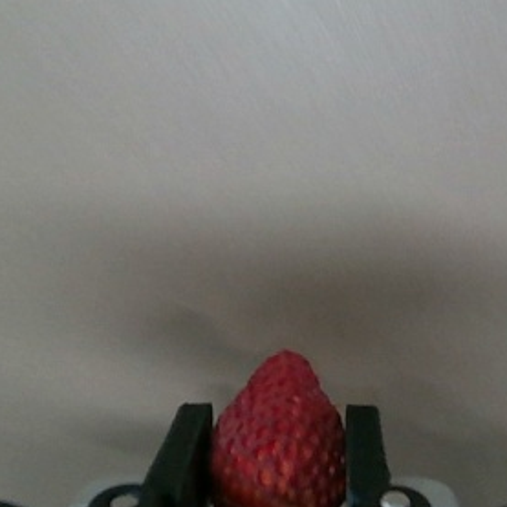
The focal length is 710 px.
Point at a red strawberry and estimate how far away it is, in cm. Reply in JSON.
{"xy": [275, 460], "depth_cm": 13.8}
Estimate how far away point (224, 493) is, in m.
0.14
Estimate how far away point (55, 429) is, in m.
0.19
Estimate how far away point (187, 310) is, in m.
0.18
